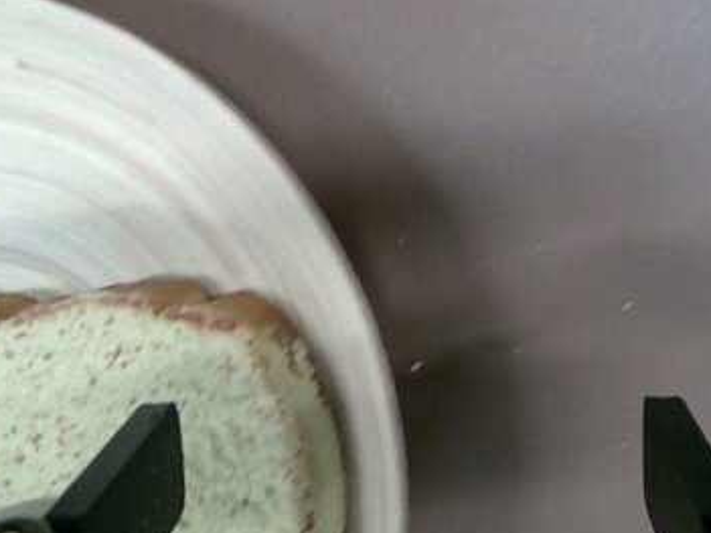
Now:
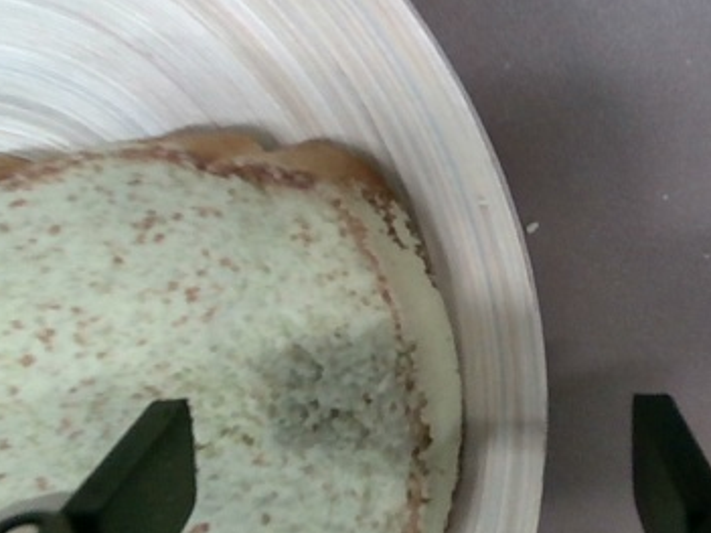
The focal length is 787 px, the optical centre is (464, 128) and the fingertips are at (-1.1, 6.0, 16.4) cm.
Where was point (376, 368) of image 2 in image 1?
[274, 467]
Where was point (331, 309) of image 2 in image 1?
[244, 422]
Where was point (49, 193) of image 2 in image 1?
[45, 328]
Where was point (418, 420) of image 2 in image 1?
[303, 508]
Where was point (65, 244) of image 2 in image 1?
[55, 367]
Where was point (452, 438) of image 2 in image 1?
[334, 526]
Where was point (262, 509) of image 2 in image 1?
out of view
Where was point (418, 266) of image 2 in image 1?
[311, 390]
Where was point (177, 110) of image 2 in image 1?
[143, 262]
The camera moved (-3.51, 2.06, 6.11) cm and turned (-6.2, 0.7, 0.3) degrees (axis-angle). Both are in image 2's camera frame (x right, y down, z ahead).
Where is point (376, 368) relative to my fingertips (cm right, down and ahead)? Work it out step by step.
In image 1: (274, 467)
Lens distortion: small
Corrected for the turn = (274, 467) rotated by (6.2, -0.7, -0.3) degrees = (273, 372)
Parallax in x = 273 − 376 = -103 px
Pixels from centre = 273 − 464 = -191 px
Depth = (focal length × move right − pixels from centre × move ahead) ÷ parallax = (787 × (-3.51) − (-191) × 6.11) ÷ (-103) = (-2762.37 − (-1167.01)) ÷ (-103) = -1595.36 ÷ (-103) = 15.5 cm
Right of the camera = (x − centre x) × depth ÷ focal length = (376 − 464) × 15.5 ÷ 787 = -1.7 cm
Down from the camera = (y − centre y) × depth ÷ focal length = (368 − 128) × 15.5 ÷ 787 = 4.7 cm
Offset = (right, down, depth) − fingertips = (-1.7, 4.7, 15.5) − (-1.1, 6.0, 16.4) = (-0.6, -1.3, -0.9) cm
Between the fingers? maybe
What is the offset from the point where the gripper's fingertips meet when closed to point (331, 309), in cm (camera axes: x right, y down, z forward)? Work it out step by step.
In image 1: (244, 422)
Lens distortion: small
Corrected for the turn = (244, 422) rotated by (6.2, -0.7, -0.3) degrees = (242, 330)
Parallax in x = 242 − 331 = -89 px
Pixels from centre = 242 − 464 = -222 px
Depth = (focal length × move right − pixels from centre × move ahead) ÷ parallax = (787 × (-3.51) − (-222) × 6.11) ÷ (-89) = (-2762.37 − (-1356.42)) ÷ (-89) = -1405.95 ÷ (-89) = 15.8 cm
Right of the camera = (x − centre x) × depth ÷ focal length = (331 − 464) × 15.8 ÷ 787 = -2.7 cm
Down from the camera = (y − centre y) × depth ÷ focal length = (309 − 128) × 15.8 ÷ 787 = 3.6 cm
Offset = (right, down, depth) − fingertips = (-2.7, 3.6, 15.8) − (-1.1, 6.0, 16.4) = (-1.6, -2.4, -0.6) cm
Between the fingers? no
